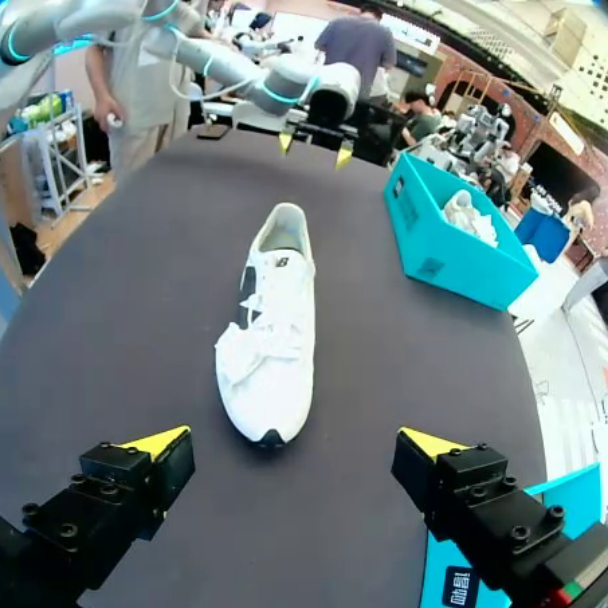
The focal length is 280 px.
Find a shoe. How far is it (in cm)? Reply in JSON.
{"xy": [266, 349], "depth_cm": 27.1}
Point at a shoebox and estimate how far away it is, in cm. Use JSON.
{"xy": [442, 255], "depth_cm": 45.5}
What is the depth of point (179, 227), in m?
0.447
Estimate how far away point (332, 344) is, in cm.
38.4
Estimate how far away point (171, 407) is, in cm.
28.7
